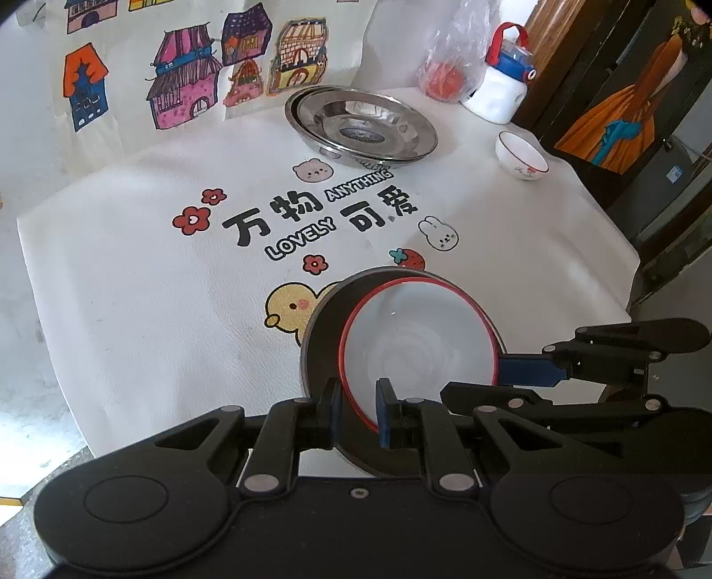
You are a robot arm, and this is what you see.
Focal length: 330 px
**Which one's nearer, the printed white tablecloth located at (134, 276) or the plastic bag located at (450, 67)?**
Looks like the printed white tablecloth.

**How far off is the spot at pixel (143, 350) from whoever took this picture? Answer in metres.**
Somewhere near 0.183 metres.

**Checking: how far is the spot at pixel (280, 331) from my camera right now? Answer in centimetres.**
Roughly 22.0 centimetres from the viewpoint.

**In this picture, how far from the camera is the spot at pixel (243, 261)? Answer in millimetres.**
Looks like 237 millimetres.

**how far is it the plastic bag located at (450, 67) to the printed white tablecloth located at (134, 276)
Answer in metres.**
The distance is about 0.516 metres.

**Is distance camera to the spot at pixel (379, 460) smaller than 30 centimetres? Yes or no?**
yes

